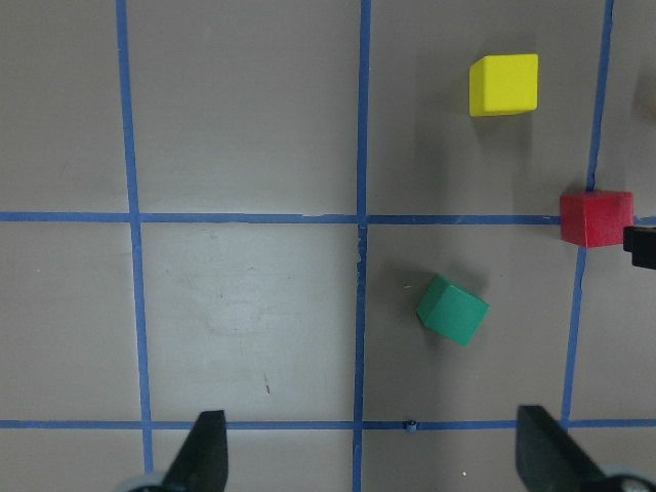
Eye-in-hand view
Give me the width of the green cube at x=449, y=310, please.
6 cm or so.
